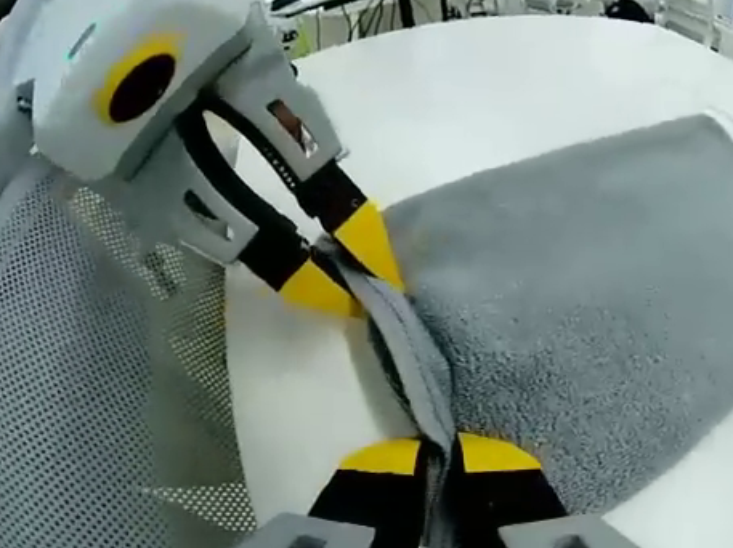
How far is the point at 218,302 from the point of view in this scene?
20.8 centimetres

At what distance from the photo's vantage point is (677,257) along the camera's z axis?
0.122 meters

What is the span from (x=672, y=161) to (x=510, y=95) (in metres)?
0.177

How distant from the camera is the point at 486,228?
0.160 metres

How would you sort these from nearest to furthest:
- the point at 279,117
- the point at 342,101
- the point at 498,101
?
the point at 279,117 → the point at 498,101 → the point at 342,101

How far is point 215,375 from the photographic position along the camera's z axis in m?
0.170

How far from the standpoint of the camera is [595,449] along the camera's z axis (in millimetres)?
89

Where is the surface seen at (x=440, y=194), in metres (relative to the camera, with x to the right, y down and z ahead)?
(0.039, -0.044, 0.179)

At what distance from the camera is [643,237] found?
134 millimetres

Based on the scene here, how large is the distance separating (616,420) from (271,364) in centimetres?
16.0

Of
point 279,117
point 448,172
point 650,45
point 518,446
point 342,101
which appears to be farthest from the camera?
point 650,45

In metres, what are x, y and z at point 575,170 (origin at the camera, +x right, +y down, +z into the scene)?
(0.121, -0.064, 0.168)

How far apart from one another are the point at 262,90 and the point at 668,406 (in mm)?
202

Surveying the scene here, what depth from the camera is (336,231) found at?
0.142 metres

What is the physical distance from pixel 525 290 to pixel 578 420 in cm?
6.1

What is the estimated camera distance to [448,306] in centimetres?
13.9

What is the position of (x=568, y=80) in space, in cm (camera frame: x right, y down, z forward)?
(21.8, -22.7, 29.3)

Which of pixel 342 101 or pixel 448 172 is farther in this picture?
pixel 342 101

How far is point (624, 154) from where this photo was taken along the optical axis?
0.166m

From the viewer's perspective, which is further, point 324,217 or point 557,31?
point 557,31

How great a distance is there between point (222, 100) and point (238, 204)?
4.4 cm

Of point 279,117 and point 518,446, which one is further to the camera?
point 279,117

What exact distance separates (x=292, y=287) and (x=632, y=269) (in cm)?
15.9
